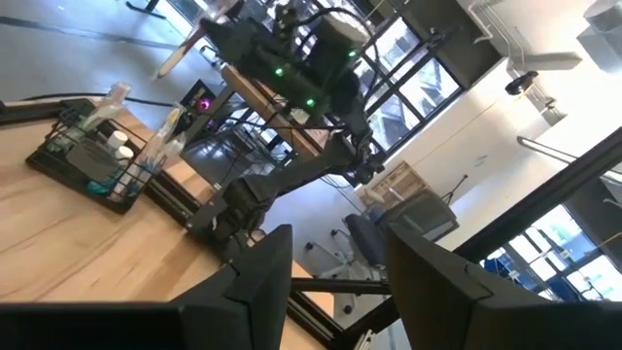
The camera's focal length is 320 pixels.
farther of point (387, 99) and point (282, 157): point (387, 99)
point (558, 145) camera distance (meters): 3.65
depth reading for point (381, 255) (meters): 2.41
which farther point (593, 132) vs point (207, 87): point (593, 132)
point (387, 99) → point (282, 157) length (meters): 1.97
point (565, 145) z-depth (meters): 3.59
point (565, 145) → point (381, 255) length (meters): 2.84
